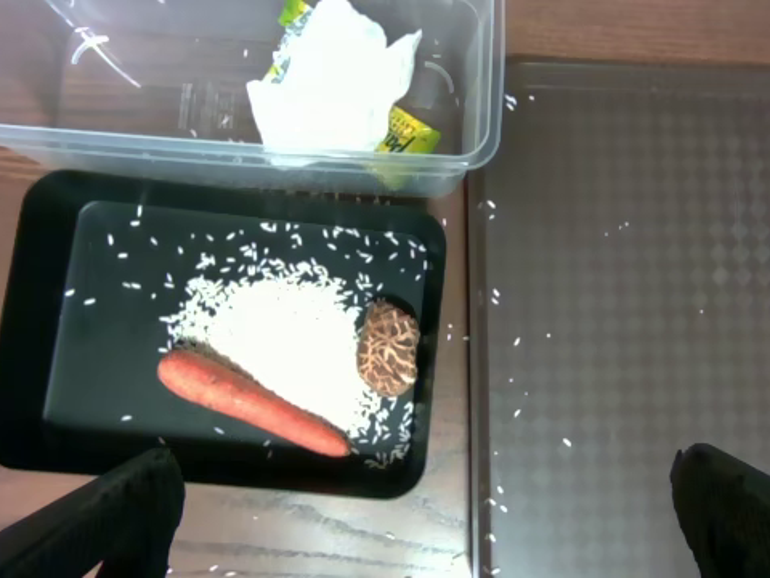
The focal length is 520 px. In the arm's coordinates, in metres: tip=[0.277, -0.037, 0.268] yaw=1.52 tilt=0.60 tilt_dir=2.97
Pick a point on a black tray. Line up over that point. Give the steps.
Black tray: at (24, 376)
Spot straight below the gripper: (393, 390)
Offset right in the picture ≈ -0.243 m
Offset up in the picture ≈ 0.006 m
Picture right, in the arm's axes = (cos(yaw), sin(yaw)) = (cos(1.52), sin(1.52)) = (0.051, 0.999)
Picture up, in the arm's axes = (-sin(yaw), cos(yaw)) = (-0.999, 0.051)
Move = offset right × picture right + offset up × picture up = -0.243 × (0.051, 0.999) + 0.006 × (-0.999, 0.051) = (-0.018, -0.242) m
Goal = tip + move = (0.277, -0.037) + (-0.018, -0.242) = (0.259, -0.279) m
Length of the move = √((-0.018)² + (-0.242)²) = 0.243 m
Lined up to begin with (within 0.02 m)? 0.243 ≥ 0.02, so no
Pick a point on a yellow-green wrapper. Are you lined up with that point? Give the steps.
Yellow-green wrapper: at (409, 134)
Spot straight below the gripper: (393, 390)
Offset right in the picture ≈ 0.008 m
Offset up in the picture ≈ 0.184 m
Picture right, in the arm's axes = (cos(yaw), sin(yaw)) = (cos(1.52), sin(1.52)) = (0.051, 0.999)
Picture up, in the arm's axes = (-sin(yaw), cos(yaw)) = (-0.999, 0.051)
Move = offset right × picture right + offset up × picture up = 0.008 × (0.051, 0.999) + 0.184 × (-0.999, 0.051) = (-0.183, 0.017) m
Goal = tip + move = (0.277, -0.037) + (-0.183, 0.017) = (0.094, -0.020) m
Length of the move = √((-0.183)² + 0.017²) = 0.184 m
Lined up (within 0.02 m)? 0.184 ≥ 0.02, so no
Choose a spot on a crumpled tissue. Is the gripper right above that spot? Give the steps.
Crumpled tissue: at (332, 82)
Spot straight below the gripper: (393, 390)
Offset right in the picture ≈ -0.045 m
Offset up in the picture ≈ 0.197 m
Picture right, in the arm's axes = (cos(yaw), sin(yaw)) = (cos(1.52), sin(1.52)) = (0.051, 0.999)
Picture up, in the arm's axes = (-sin(yaw), cos(yaw)) = (-0.999, 0.051)
Move = offset right × picture right + offset up × picture up = -0.045 × (0.051, 0.999) + 0.197 × (-0.999, 0.051) = (-0.199, -0.035) m
Goal = tip + move = (0.277, -0.037) + (-0.199, -0.035) = (0.078, -0.072) m
Length of the move = √((-0.199)² + (-0.035)²) = 0.202 m
Lined up (within 0.02 m)? 0.202 ≥ 0.02, so no
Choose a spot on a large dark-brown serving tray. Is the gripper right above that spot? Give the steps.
Large dark-brown serving tray: at (664, 272)
Spot straight below the gripper: (393, 390)
Offset right in the picture ≈ 0.201 m
Offset up in the picture ≈ 0.088 m
Picture right, in the arm's axes = (cos(yaw), sin(yaw)) = (cos(1.52), sin(1.52)) = (0.051, 0.999)
Picture up, in the arm's axes = (-sin(yaw), cos(yaw)) = (-0.999, 0.051)
Move = offset right × picture right + offset up × picture up = 0.201 × (0.051, 0.999) + 0.088 × (-0.999, 0.051) = (-0.078, 0.205) m
Goal = tip + move = (0.277, -0.037) + (-0.078, 0.205) = (0.199, 0.168) m
Length of the move = √((-0.078)² + 0.205²) = 0.219 m
Lined up (within 0.02 m)? 0.219 ≥ 0.02, so no
